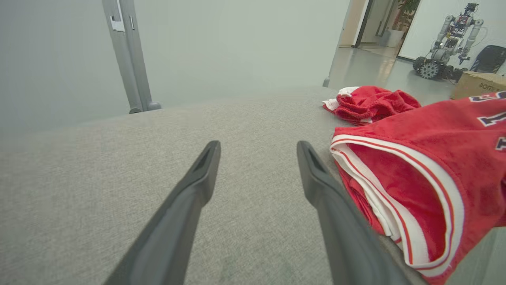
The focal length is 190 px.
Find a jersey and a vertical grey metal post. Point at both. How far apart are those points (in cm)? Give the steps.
Jersey: at (420, 160), depth ~ 18.2 cm
Vertical grey metal post: at (131, 48), depth ~ 56.3 cm
Gap across the image ~ 59.9 cm
Depth gap = 56.3 - 18.2 = 38.1 cm
Straight-line distance = sqrt(gap across the image**2 + depth gap**2) = sqrt(59.9**2 + 38.1**2) = 71.0 cm
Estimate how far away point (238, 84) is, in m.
0.844
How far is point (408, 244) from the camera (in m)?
0.176
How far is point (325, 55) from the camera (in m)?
1.068
